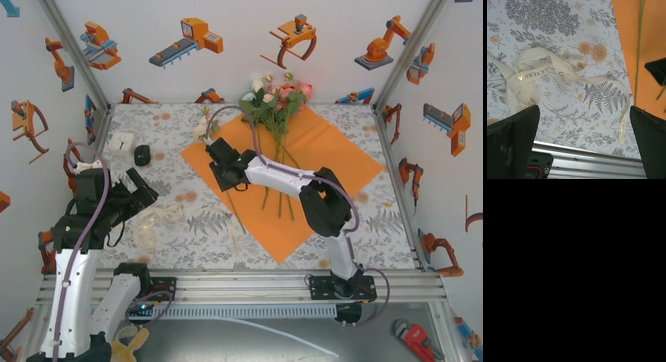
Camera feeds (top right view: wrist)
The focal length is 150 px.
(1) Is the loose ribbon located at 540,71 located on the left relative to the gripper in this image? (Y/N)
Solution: Y
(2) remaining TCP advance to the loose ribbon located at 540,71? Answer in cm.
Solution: 14.5
